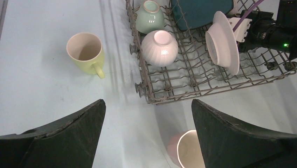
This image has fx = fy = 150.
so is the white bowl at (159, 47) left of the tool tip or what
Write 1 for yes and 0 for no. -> 0
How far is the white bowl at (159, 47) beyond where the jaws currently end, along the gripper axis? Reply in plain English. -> Along the gripper's pointing direction, the white bowl at (159, 47) lies ahead of the fingertips by 27.1 centimetres.
